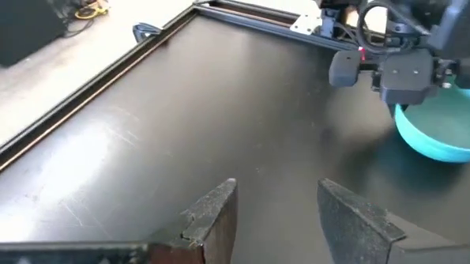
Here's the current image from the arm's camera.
Q: Question for the scene: gripper goes 210 mm ahead in its facing direction — is the teal bowl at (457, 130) still beyond it?
(a) Yes
(b) No
A: a
Q: For the teal bowl, what's the left/right correction for the gripper?
(a) left 300 mm
(b) right 300 mm
A: b
